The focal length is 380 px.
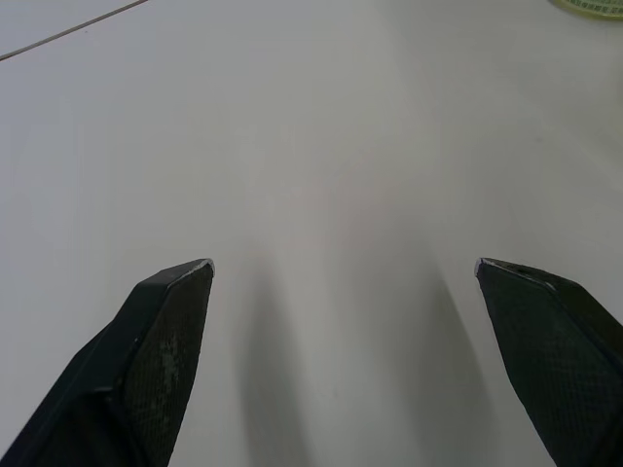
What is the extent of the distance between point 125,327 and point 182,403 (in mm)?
22

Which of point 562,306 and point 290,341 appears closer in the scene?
point 562,306

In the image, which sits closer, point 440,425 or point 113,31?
point 440,425

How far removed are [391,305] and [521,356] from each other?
0.148 feet

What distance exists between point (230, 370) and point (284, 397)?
20mm

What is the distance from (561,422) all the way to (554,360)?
0.035 feet

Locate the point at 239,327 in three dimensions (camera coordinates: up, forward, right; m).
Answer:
(-0.030, 0.125, -0.024)

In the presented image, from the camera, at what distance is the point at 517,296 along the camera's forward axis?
0.08 meters

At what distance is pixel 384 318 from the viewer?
0.12 metres

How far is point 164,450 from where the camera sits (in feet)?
0.22

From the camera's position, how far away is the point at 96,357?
0.06 m

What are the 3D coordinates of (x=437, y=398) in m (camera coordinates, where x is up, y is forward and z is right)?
(-0.045, 0.105, 0.035)

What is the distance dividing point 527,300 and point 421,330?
4.1cm

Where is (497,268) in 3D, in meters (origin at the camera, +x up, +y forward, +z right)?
(-0.008, 0.090, 0.044)

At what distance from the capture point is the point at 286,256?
0.13 m

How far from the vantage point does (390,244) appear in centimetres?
12.7

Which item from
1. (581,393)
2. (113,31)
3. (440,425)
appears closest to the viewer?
(581,393)

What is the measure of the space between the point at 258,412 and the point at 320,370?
0.02 meters

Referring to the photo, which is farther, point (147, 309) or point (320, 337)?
point (320, 337)

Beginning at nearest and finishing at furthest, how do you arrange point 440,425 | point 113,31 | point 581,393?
1. point 581,393
2. point 440,425
3. point 113,31

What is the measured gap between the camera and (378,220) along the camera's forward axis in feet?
0.43

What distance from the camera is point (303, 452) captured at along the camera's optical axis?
4.20 inches

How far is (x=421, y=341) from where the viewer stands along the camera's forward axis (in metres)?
0.11
